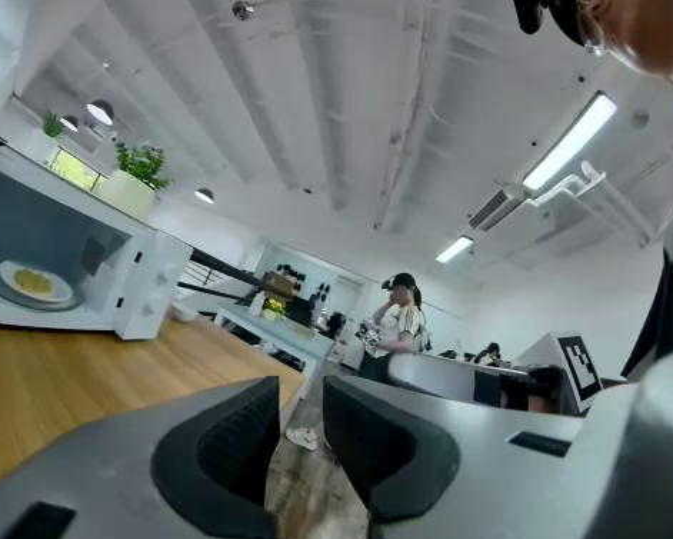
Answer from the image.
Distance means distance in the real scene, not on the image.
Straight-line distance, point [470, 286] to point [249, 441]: 19 ft.
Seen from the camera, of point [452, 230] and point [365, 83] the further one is point [452, 230].
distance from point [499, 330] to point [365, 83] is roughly 15 ft
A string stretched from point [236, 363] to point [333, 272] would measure 17 ft.
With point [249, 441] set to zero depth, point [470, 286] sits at 16 ft.
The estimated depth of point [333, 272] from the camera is 18 ft.
